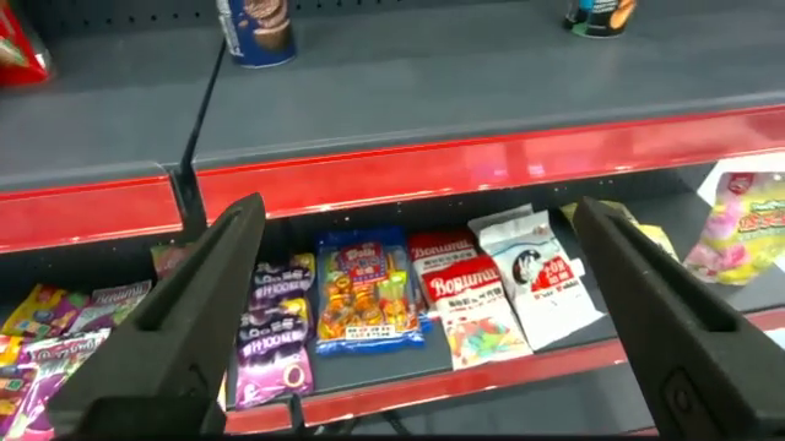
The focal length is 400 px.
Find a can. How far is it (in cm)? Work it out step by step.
Location: (254, 18)
Edge pixels: (224, 37), (289, 24)
Span in pixels = √((289 - 224)² + (37 - 24)²) = 66 px
True span ≈ 6.4 cm
Depth = focal length × true span / span in pixels = 400 × 6.4 / 66 = 38.8 cm
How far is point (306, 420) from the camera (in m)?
0.583
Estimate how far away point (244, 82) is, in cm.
36.3
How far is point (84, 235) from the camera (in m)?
0.283
